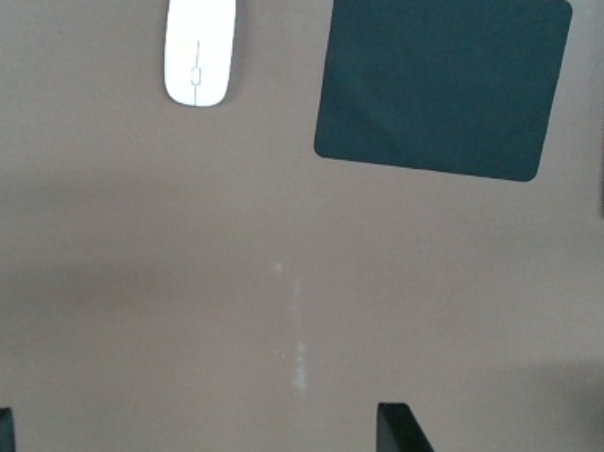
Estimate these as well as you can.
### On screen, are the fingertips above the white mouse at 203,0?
No.

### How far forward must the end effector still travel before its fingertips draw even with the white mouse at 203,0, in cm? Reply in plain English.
Looking down the gripper's axis, the fingertips are behind the white mouse at 203,0 by 38.0 centimeters.

